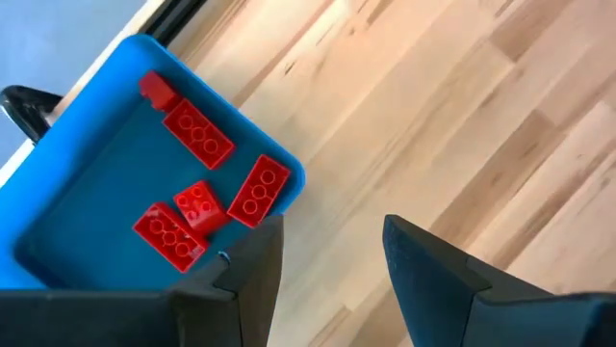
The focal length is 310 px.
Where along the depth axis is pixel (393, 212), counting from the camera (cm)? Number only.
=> 31.5
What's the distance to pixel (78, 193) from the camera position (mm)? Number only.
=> 312
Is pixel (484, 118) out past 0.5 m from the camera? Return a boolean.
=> False
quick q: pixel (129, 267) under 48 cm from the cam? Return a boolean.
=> True
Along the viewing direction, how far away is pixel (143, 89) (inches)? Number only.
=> 11.0
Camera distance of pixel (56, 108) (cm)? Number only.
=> 31.3
